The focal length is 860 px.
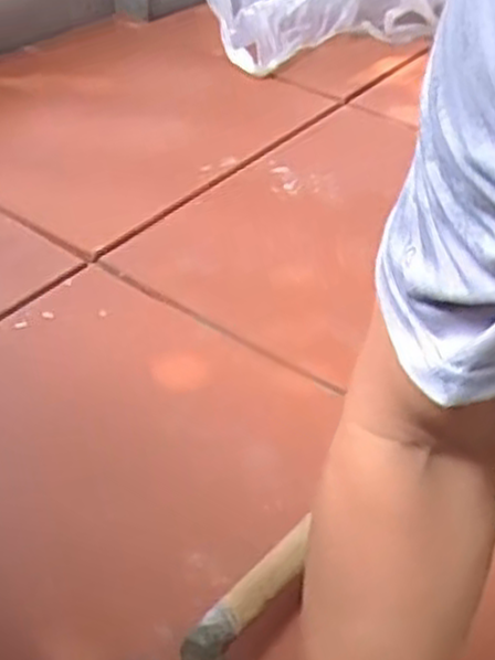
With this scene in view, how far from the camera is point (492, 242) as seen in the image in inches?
10.40

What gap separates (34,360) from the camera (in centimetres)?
83.4

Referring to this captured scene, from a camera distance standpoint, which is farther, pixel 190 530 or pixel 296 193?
pixel 296 193

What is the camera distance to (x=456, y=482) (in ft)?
1.321

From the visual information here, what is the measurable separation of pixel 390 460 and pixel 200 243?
2.060 feet

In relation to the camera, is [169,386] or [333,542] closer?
[333,542]

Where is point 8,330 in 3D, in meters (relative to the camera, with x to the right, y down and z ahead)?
(-0.233, -0.001, 0.868)

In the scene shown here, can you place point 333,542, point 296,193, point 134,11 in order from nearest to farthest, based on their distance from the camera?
point 333,542
point 296,193
point 134,11

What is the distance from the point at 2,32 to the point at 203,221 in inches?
23.39

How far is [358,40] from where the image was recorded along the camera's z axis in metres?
1.390

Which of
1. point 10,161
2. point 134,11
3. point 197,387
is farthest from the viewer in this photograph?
point 134,11

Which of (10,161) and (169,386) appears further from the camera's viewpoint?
(10,161)

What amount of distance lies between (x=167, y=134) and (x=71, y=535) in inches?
28.52

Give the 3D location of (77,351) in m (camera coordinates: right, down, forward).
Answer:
(-0.160, 0.019, 0.839)

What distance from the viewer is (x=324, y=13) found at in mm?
1369

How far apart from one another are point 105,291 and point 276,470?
0.296 m

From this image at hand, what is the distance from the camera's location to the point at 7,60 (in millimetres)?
1328

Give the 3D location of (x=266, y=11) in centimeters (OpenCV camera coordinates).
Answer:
(2.9, -49.7, 130.9)

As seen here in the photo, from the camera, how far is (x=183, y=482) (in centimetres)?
72.7

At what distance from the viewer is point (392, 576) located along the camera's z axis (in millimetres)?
398

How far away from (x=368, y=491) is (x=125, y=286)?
57.2 centimetres

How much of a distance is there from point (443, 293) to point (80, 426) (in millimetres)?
532

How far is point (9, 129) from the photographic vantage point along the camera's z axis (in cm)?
121.2
